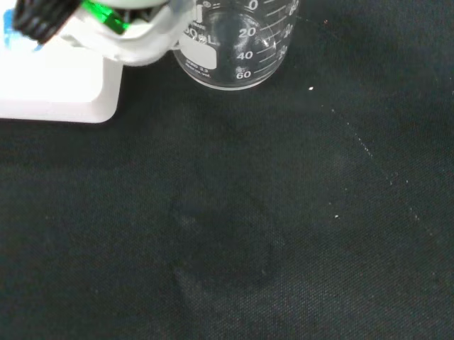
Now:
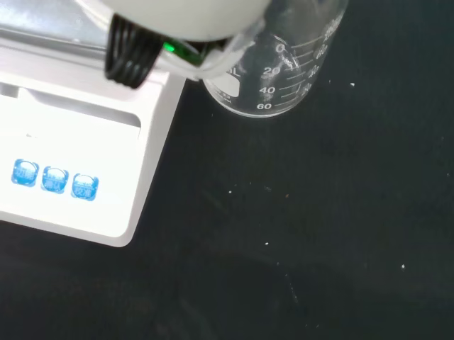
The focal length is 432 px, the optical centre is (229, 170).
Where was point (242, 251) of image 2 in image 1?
[279, 104]
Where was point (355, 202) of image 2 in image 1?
[423, 14]
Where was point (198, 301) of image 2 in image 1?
[230, 178]
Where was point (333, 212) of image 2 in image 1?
[396, 32]
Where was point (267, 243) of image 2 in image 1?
[311, 87]
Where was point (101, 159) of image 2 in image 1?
out of view
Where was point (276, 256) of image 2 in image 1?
[327, 103]
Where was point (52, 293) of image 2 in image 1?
[15, 201]
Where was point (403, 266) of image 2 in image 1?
out of view
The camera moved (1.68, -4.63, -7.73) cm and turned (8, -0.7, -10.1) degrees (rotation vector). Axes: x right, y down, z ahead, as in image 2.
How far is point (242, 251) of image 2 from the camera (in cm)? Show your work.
Match in image 1: (279, 104)
Lens distortion: small
With the camera's turn undone = (279, 104) rotated by (-8, 0.7, 10.1) degrees = (289, 175)
Parallax in y = 175 - 251 = -76 px
Pixels from centre = 175 - 170 = 5 px
Depth = (focal length · move down - pixels from centre · move ahead) / parallax = (432 · (-4.63) - 5 · (-7.73)) / (-76) = (-2000.16 - (-38.65)) / (-76) = -1961.51 / (-76) = 25.8 cm
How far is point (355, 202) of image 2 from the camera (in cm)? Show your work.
Match in image 1: (423, 14)
Lens distortion: small
With the camera's turn undone = (423, 14) rotated by (-8, 0.7, 10.1) degrees = (441, 114)
Parallax in y = 114 - 202 = -88 px
Pixels from centre = 114 - 170 = -56 px
Depth = (focal length · move down - pixels from centre · move ahead) / parallax = (432 · (-4.63) - (-56) · (-7.73)) / (-88) = (-2000.16 - 432.88) / (-88) = -2433.04 / (-88) = 27.6 cm
